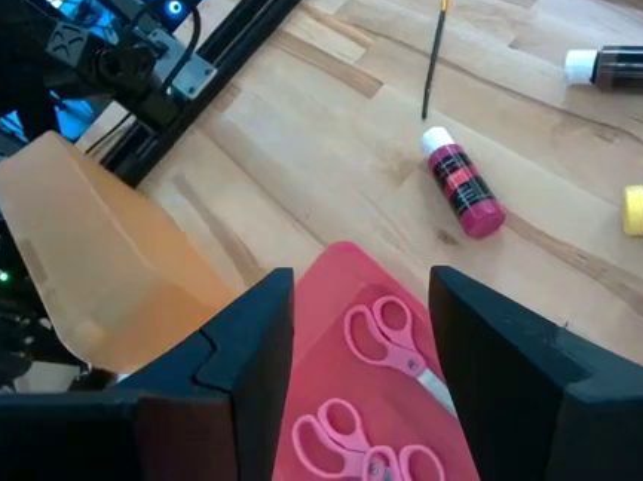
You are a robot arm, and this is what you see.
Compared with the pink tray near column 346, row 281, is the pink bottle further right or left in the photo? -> right
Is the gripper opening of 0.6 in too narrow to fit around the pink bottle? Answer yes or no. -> Yes.
